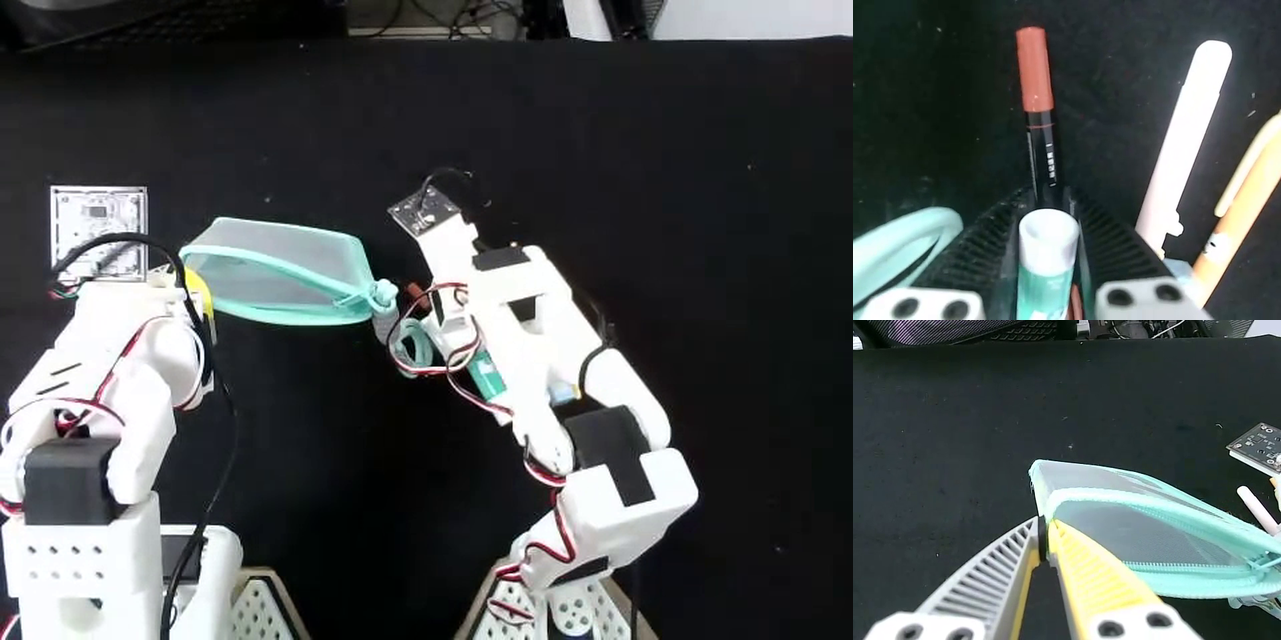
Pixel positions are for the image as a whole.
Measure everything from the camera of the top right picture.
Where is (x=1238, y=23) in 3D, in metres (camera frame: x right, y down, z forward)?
(0.063, -0.048, 0.110)

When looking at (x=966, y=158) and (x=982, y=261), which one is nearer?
(x=982, y=261)

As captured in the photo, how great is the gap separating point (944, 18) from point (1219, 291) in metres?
0.168

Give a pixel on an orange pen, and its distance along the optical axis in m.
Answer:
[1247, 193], 0.127 m

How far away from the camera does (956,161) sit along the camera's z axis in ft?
0.399

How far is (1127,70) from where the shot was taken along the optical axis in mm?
112

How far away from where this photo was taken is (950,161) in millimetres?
122

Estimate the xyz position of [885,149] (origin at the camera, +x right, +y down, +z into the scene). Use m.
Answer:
(-0.070, -0.002, 0.119)

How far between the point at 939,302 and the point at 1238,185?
0.119m

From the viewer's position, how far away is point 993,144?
11.9 centimetres

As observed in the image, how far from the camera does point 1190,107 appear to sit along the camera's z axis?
11.5 cm

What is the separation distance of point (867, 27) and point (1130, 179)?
112 mm

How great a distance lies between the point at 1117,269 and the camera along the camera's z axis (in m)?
0.086

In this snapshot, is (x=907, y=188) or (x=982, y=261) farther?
(x=907, y=188)

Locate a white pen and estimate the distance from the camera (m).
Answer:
[1184,133], 0.117 m

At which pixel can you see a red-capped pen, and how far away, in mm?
(1034, 73), 104 mm

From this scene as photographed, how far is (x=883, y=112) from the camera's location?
0.376 feet

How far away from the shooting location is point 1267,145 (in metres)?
0.122

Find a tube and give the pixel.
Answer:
(1047, 256)
